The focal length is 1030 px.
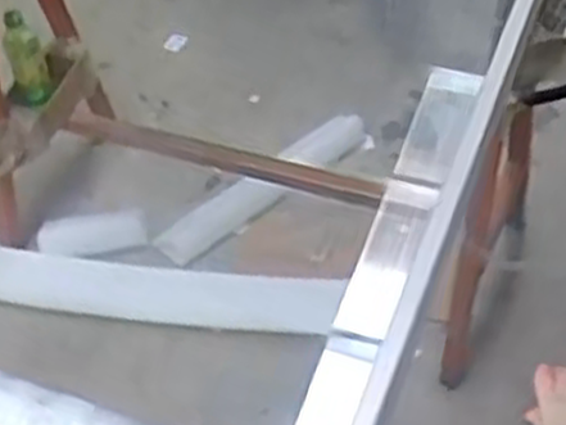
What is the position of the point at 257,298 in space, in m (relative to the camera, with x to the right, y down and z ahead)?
(-0.042, 0.136, 1.652)

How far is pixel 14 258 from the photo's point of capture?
5.768ft

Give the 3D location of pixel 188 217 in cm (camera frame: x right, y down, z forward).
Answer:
(-16.5, 0.8, 178.0)

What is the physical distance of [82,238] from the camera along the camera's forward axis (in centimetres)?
178.8

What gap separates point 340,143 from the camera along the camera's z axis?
6.430 ft

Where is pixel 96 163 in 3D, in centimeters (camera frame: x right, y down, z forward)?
(-33.3, -8.8, 182.8)

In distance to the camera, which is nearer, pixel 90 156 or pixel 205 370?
pixel 205 370

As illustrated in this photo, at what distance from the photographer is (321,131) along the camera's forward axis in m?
1.954

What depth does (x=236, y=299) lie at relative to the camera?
1.659 m

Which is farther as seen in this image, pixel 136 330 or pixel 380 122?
pixel 380 122

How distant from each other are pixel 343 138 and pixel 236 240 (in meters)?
0.310

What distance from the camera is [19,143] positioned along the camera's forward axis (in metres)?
1.700

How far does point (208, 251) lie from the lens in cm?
179.9

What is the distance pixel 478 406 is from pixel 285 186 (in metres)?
0.461

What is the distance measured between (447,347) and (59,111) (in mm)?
810

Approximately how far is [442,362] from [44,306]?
655 millimetres

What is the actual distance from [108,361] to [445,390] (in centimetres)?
54.0

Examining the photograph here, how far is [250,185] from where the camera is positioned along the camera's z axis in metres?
1.727

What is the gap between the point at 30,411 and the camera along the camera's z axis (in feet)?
2.036

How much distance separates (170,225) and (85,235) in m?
0.148

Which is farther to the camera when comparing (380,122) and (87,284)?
(380,122)
